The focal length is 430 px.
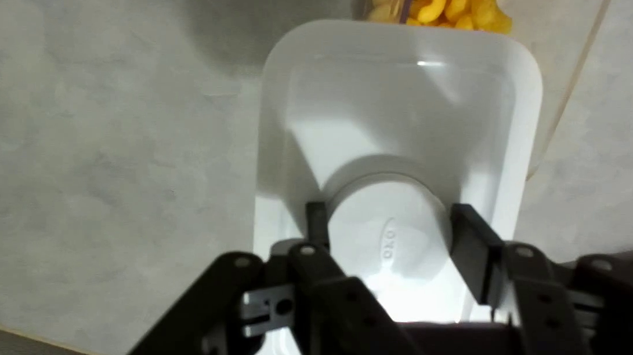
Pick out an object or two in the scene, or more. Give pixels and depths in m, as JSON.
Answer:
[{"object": "smooth white lid", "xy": [398, 109], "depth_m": 0.157}]

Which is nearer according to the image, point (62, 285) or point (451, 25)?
point (451, 25)

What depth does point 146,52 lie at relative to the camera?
1.181ft

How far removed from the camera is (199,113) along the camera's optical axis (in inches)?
15.04

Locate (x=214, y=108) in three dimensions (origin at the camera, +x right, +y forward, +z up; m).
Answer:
(-0.091, 0.380, 0.062)

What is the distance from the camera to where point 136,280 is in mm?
453

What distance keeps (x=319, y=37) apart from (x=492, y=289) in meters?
0.100

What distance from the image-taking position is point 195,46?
0.359 m

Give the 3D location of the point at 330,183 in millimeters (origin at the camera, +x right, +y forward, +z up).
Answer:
(5, 165, -2)

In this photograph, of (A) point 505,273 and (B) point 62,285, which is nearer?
(A) point 505,273

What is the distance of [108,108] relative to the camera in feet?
1.241

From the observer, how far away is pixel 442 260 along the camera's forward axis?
165 mm

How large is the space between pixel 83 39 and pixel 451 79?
32.5 centimetres

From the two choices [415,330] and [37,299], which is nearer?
[415,330]

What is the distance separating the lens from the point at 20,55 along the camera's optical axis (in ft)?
1.180

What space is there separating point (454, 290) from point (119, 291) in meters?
0.394

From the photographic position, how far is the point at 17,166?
39.9 centimetres
